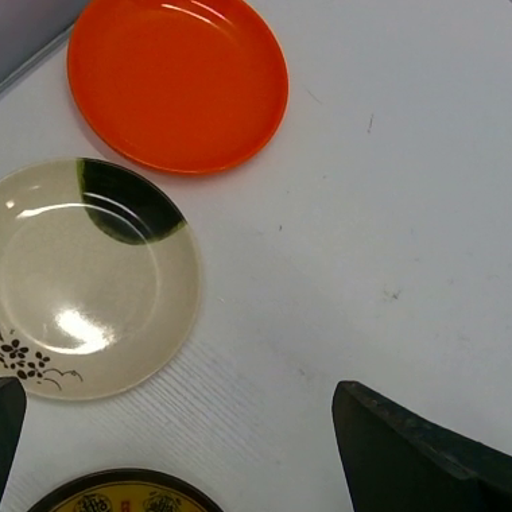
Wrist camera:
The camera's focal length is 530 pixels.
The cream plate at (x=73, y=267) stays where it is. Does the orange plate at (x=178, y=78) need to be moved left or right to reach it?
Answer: Left.
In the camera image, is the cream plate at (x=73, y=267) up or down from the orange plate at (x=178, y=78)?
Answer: Down.
